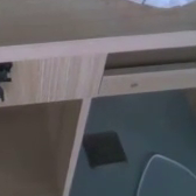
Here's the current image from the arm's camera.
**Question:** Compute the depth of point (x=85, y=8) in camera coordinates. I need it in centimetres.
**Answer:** 52.8 centimetres

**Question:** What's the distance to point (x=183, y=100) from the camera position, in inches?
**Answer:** 53.9 inches

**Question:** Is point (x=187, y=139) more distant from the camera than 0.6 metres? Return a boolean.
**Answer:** true

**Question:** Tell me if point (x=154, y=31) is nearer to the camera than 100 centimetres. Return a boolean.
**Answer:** true

